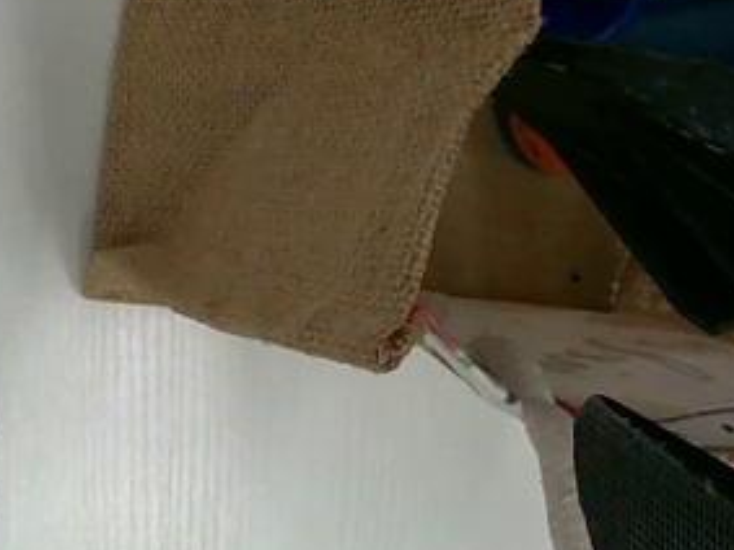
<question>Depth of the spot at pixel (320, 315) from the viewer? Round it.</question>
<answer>Looking through the camera, the spot at pixel (320, 315) is about 20 cm away.</answer>
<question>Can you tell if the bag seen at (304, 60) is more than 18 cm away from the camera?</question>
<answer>yes</answer>
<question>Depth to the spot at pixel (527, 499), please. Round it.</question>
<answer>The spot at pixel (527, 499) lies at roughly 41 cm from the camera.</answer>
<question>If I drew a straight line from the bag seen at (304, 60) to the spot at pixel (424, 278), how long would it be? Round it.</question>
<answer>The vector from the bag seen at (304, 60) to the spot at pixel (424, 278) has a length of 13 cm.</answer>
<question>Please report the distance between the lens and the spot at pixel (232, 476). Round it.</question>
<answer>The spot at pixel (232, 476) is at a depth of 33 cm.</answer>
